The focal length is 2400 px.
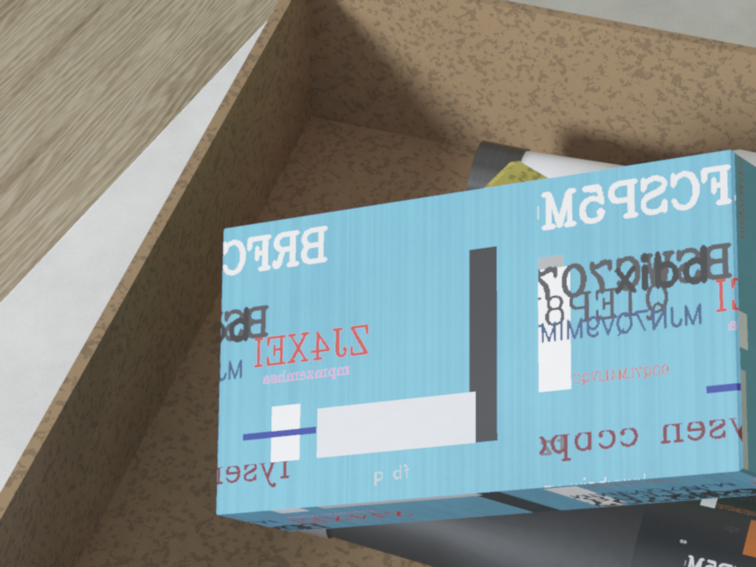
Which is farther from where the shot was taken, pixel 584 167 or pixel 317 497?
pixel 584 167

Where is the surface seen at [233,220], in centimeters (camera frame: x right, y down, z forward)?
(-5.3, -2.3, 88.7)

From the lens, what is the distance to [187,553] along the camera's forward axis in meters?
0.80

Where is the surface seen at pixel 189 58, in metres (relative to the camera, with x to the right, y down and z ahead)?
(-0.186, -0.222, 2.373)

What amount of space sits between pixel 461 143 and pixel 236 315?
0.25 metres

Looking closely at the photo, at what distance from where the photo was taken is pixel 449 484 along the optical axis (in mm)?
672

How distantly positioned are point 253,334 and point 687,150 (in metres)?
0.26

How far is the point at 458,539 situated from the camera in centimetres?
75.0

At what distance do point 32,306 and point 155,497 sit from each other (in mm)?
110

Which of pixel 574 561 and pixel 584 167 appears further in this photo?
pixel 584 167

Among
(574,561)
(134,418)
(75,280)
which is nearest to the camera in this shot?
(574,561)

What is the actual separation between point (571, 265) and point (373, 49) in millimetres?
282

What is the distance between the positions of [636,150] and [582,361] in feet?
0.91

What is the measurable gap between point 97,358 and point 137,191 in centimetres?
17.5

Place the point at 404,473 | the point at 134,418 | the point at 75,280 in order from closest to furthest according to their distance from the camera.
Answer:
the point at 404,473
the point at 134,418
the point at 75,280

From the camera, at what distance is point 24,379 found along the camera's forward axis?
0.86 meters

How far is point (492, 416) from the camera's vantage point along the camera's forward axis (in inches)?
26.37

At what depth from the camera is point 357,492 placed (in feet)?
2.25

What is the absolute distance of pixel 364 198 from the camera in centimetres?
92.7

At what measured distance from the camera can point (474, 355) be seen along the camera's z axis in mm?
677

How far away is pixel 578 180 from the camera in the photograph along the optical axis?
2.204 ft

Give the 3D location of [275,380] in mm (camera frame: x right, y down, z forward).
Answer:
(-30, 29, 711)
